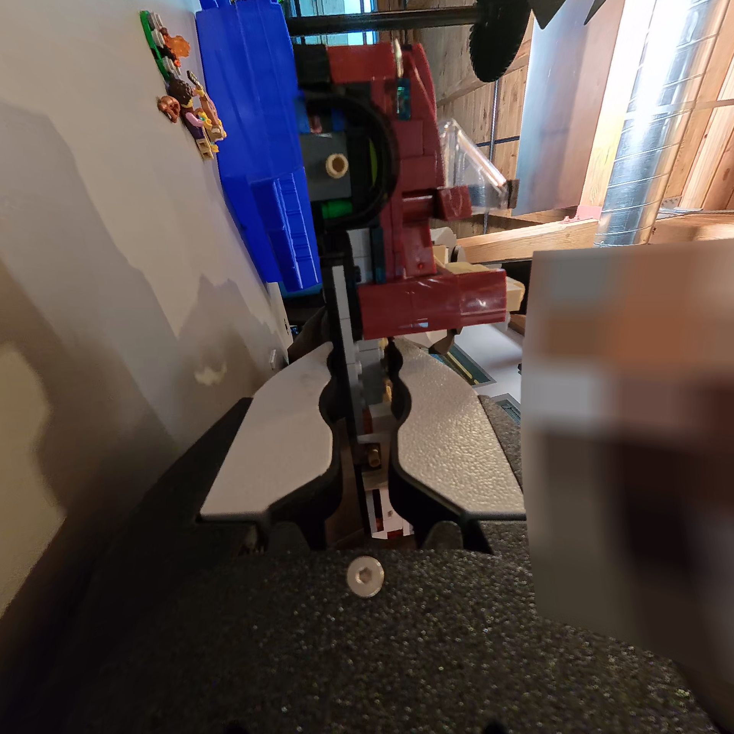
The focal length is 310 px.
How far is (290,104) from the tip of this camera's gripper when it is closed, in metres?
0.33

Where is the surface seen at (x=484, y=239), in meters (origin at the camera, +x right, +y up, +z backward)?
(0.745, 0.813, -1.957)

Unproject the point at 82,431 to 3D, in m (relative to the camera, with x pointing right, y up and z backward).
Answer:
(-0.069, -0.016, -0.074)

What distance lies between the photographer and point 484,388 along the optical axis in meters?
2.85

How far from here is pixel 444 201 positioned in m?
0.09

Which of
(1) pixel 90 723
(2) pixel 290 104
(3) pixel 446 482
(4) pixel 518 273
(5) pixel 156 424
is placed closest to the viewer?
(1) pixel 90 723

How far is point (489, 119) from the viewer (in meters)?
3.63

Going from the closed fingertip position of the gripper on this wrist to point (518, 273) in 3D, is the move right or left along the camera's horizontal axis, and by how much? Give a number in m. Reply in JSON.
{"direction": "right", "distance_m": 0.121}

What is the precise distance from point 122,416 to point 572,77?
2.75 metres

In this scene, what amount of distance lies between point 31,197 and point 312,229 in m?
0.51

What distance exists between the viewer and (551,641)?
0.141 feet

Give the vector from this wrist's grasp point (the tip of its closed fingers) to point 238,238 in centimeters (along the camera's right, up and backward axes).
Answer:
(-13.7, 12.8, -18.5)

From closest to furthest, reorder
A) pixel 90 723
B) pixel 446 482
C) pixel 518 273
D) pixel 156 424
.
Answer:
pixel 90 723 → pixel 446 482 → pixel 156 424 → pixel 518 273

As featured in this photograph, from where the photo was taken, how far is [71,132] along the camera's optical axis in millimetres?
95

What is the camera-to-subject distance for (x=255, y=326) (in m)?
0.32

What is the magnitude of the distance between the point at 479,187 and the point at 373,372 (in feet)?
0.22

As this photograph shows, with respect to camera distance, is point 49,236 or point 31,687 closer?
point 31,687

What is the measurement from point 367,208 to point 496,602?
92 mm

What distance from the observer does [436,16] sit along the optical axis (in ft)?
3.89

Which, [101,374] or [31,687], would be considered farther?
[101,374]

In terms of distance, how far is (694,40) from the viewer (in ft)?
4.21

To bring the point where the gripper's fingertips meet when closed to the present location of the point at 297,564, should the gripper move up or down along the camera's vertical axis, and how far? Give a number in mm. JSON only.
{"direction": "down", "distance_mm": 42}

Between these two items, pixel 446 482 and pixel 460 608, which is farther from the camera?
pixel 446 482

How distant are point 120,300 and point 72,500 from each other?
0.207 ft

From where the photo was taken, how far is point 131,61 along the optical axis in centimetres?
15.3

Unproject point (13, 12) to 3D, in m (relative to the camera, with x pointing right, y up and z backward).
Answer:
(-0.095, 0.095, -0.083)

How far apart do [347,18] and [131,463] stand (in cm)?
167.5
